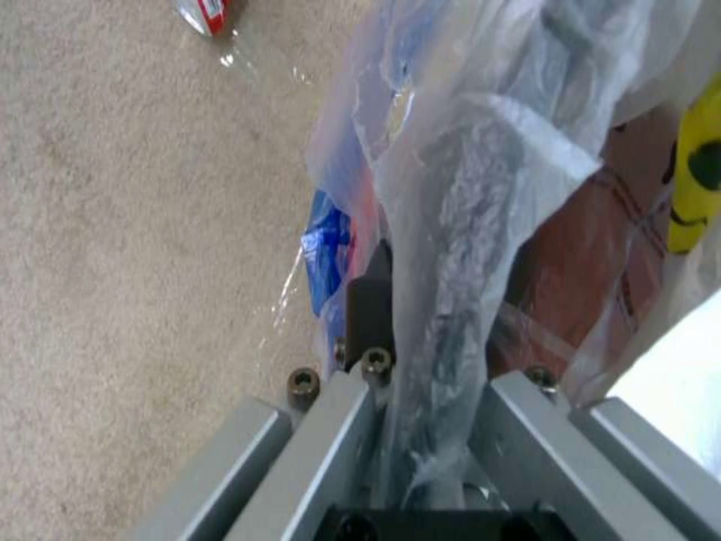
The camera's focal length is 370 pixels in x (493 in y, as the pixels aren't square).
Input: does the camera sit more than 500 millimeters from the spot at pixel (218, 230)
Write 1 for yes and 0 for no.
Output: 0
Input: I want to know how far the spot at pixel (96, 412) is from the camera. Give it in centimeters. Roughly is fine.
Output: around 34 centimeters
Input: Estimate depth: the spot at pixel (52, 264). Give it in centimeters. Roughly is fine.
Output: around 32 centimeters
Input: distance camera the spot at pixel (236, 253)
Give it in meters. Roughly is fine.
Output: around 0.37 meters
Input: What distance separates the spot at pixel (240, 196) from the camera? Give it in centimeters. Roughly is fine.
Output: around 37 centimeters
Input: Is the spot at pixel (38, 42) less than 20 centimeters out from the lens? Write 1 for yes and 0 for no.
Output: 0
